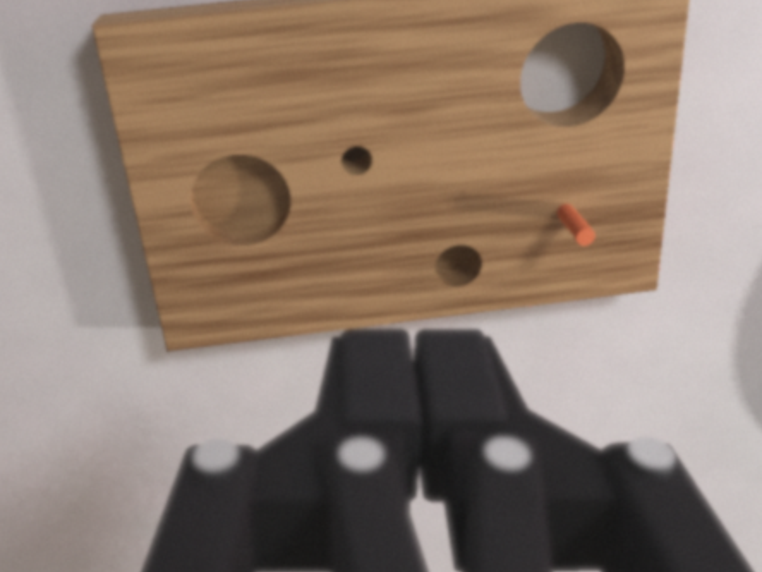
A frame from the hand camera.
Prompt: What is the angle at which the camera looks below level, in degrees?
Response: 59

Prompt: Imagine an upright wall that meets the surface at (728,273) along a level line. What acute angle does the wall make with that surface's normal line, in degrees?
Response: 0

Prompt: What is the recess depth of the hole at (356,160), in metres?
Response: 0.01

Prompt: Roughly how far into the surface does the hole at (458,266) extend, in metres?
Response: 0.01

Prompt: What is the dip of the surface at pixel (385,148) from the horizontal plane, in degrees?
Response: 0

